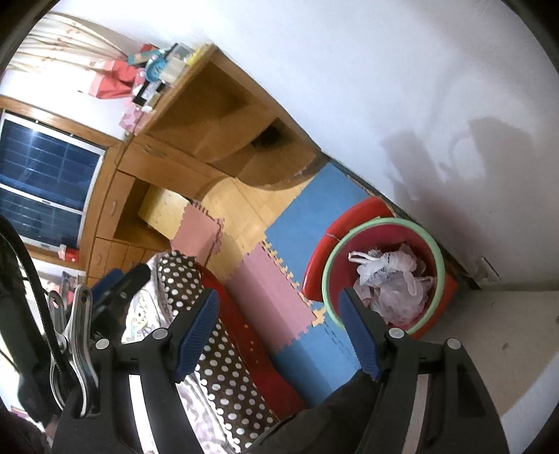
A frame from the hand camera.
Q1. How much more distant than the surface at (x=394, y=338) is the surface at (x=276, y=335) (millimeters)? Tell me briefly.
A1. Approximately 945 mm.

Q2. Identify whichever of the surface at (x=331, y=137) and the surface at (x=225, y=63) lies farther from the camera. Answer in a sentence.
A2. It would be the surface at (x=331, y=137).

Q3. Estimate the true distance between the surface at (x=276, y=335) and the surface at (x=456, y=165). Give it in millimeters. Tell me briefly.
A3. Straight line: 1048 mm.

